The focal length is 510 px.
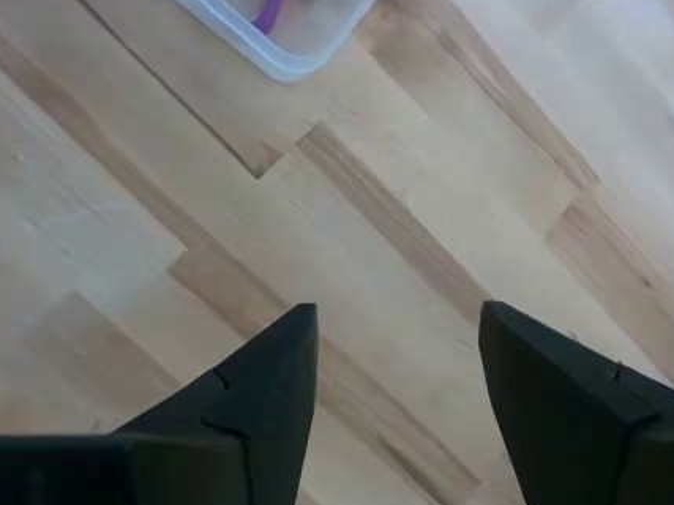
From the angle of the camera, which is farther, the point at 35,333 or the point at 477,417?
the point at 477,417

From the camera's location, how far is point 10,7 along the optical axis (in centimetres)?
22.3

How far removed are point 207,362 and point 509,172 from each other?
0.183 meters

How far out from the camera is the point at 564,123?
0.945 feet

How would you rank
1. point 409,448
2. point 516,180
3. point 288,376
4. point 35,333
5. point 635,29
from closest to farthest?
1. point 288,376
2. point 35,333
3. point 409,448
4. point 516,180
5. point 635,29

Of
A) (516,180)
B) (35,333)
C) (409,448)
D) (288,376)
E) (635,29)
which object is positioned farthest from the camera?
(635,29)

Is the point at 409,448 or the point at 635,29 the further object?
the point at 635,29

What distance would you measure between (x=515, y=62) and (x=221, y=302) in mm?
206

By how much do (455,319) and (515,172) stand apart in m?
0.088

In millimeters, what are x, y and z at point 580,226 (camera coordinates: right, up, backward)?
(139, 15, -285)

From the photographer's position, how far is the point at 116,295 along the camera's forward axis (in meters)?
0.225

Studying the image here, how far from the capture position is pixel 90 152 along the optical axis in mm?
227

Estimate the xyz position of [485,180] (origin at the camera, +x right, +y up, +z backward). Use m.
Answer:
(0.080, 0.039, -0.273)

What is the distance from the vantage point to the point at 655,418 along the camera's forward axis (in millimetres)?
60

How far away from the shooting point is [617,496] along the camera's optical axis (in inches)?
2.41

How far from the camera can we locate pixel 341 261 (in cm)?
25.0

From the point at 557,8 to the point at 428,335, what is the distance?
0.678ft

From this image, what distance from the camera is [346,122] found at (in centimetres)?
25.6

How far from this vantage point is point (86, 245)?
224mm

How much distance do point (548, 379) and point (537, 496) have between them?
0.021m

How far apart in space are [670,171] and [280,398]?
324 millimetres

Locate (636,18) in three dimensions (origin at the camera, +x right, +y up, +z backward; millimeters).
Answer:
(188, 146, -307)

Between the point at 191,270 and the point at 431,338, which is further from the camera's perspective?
the point at 431,338
